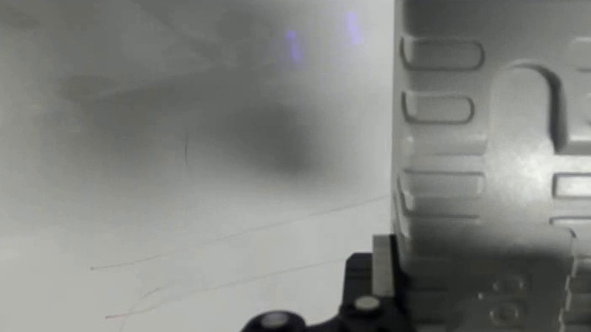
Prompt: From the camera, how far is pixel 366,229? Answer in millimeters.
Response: 440

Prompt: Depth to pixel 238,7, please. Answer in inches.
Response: 18.2

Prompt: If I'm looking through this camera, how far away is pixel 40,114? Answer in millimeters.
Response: 494

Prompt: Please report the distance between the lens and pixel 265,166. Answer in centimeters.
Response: 46.5

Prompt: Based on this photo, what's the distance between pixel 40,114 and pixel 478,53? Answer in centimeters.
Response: 42.9

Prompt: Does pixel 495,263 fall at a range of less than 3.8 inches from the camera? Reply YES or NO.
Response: NO

